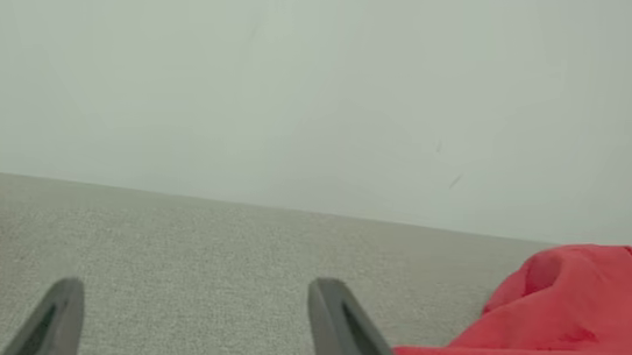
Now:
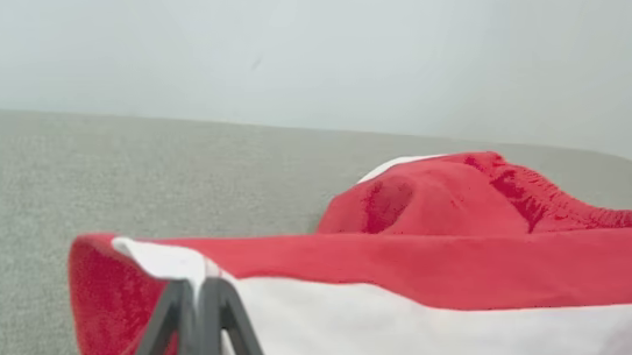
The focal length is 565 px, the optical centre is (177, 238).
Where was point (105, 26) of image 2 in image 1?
[330, 148]
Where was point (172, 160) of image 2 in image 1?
[381, 244]
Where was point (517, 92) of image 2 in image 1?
out of view
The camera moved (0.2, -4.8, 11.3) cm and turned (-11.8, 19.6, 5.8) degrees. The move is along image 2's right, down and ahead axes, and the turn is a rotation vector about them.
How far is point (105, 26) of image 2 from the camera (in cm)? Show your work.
Same point in image 1: (330, 148)
Lens distortion: small
Corrected for the turn = (330, 148) rotated by (11.8, -19.6, -5.8) degrees = (120, 21)
Shift in x = 120 - 105 = 15 px
Pixels from centre = 120 - 177 = -57 px
Depth = (focal length * move right - pixels from centre * move ahead) / shift = (565 * 0.2 - (-57) * 11.3) / 15 = (113 - (-644.1)) / 15 = 757.1 / 15 = 50.5 cm
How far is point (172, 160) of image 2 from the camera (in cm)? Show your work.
Same point in image 1: (381, 244)
Lens distortion: small
Corrected for the turn = (381, 244) rotated by (11.8, -19.6, -5.8) degrees = (175, 118)
Shift in y = 118 - 160 = -42 px
Pixels from centre = 118 - 238 = -120 px
Depth = (focal length * move down - pixels from centre * move ahead) / shift = (565 * (-4.8) - (-120) * 11.3) / (-42) = (-2712 - (-1356)) / (-42) = -1356 / (-42) = 32.3 cm
